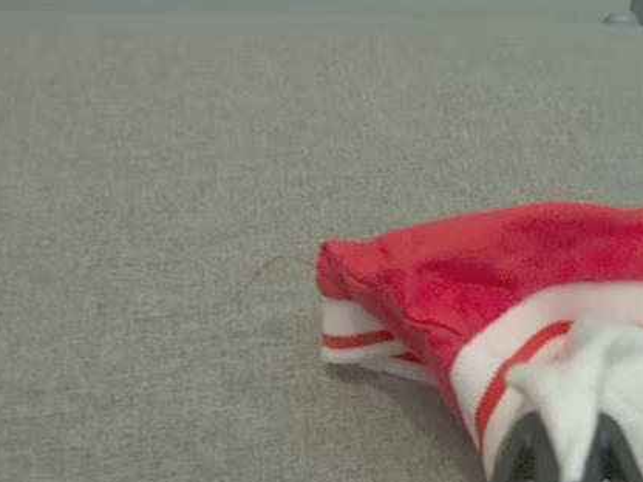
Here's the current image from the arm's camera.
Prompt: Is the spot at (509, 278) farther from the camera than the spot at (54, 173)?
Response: No

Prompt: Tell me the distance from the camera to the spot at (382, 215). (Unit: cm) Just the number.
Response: 25

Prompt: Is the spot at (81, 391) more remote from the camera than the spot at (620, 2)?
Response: No

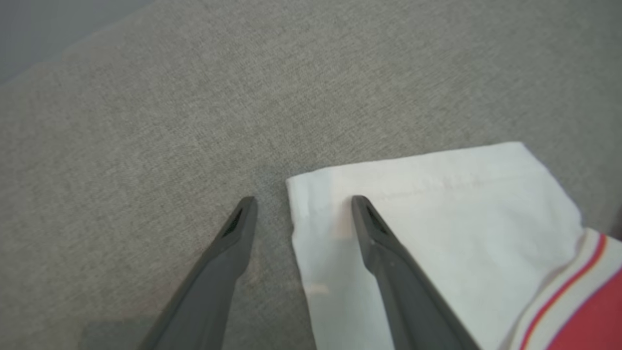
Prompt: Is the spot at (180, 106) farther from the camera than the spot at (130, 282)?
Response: Yes

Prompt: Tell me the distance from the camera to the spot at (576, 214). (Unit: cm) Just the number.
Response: 13

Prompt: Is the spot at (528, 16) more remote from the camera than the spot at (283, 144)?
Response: Yes

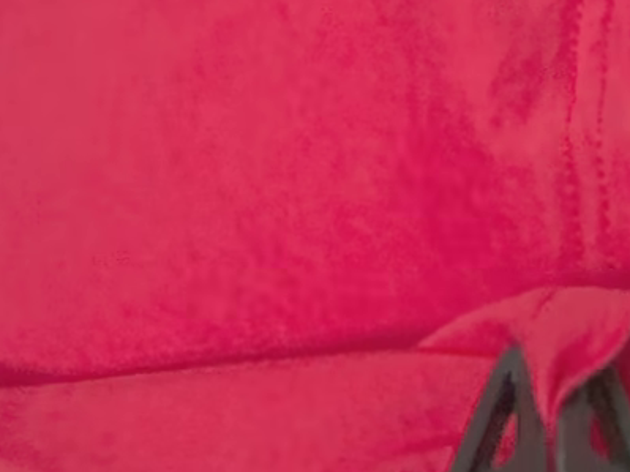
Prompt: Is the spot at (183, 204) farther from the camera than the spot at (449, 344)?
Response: Yes

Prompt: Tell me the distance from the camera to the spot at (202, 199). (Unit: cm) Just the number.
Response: 16

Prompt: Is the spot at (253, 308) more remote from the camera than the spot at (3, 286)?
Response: No

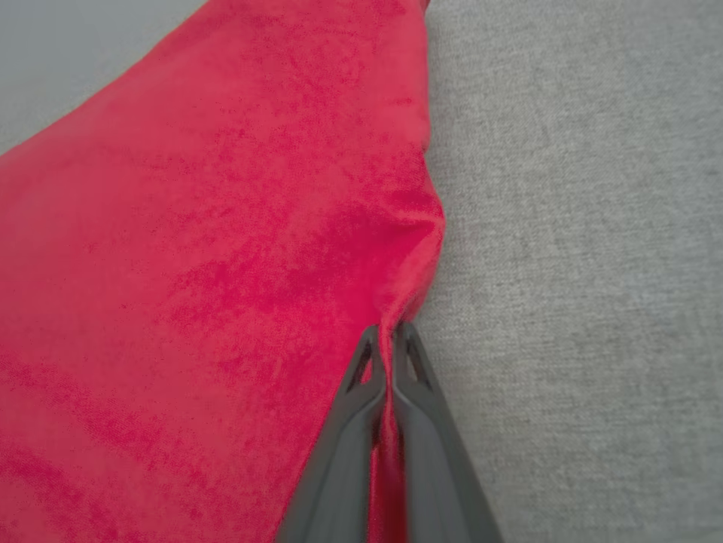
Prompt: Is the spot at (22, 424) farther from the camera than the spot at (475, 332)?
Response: Yes

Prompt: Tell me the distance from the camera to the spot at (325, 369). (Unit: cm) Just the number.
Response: 11

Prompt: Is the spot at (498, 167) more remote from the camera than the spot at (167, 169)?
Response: No

